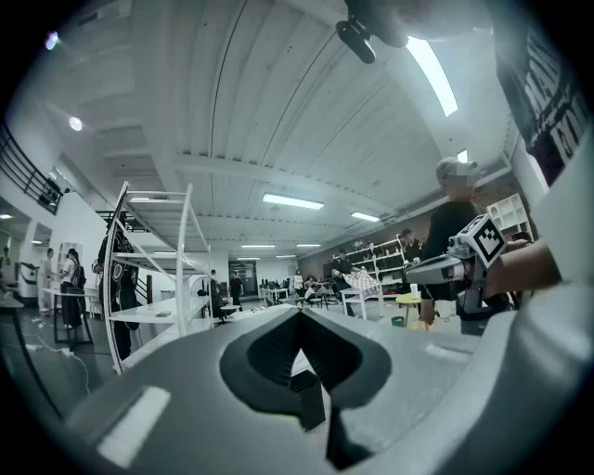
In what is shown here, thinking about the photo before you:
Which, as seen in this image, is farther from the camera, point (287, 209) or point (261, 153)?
point (287, 209)

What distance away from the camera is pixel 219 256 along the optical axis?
5.095 meters

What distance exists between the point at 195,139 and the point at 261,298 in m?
5.445

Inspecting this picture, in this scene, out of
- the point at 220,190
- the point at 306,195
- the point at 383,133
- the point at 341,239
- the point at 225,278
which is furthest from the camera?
the point at 341,239

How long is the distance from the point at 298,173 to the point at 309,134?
0.798 m

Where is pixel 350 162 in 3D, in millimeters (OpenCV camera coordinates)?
(872, -1278, 2106)

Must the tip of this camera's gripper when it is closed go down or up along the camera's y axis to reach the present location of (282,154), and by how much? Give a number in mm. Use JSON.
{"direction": "up", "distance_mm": 1277}

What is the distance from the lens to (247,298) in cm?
512.9

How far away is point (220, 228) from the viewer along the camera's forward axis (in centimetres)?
404.6

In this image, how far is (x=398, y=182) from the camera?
266.8cm

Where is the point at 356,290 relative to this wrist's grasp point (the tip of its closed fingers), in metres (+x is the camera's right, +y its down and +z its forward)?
(1.225, 1.062, 2.618)

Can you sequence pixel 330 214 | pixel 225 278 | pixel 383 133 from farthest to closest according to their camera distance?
pixel 225 278 → pixel 330 214 → pixel 383 133

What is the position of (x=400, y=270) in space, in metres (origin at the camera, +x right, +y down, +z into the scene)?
(3.144, 0.993, 3.696)

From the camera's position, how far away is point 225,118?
45.75 inches

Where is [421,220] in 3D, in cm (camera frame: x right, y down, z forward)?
(372.0, -54.6, 339.3)

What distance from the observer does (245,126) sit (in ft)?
4.357

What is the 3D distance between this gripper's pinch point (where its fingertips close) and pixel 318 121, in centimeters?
193.9

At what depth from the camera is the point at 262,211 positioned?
3477mm

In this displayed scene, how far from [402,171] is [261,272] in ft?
18.014

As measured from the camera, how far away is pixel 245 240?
533.4cm

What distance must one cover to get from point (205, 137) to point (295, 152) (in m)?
1.227

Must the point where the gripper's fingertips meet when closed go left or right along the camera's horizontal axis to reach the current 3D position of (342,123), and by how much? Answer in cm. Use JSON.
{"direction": "right", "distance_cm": 54.5}

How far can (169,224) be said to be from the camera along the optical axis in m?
1.168

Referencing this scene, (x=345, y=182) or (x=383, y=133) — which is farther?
(x=345, y=182)

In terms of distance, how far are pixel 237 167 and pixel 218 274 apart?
14.990ft

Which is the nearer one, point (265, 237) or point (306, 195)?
point (306, 195)

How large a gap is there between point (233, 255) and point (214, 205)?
9.421ft
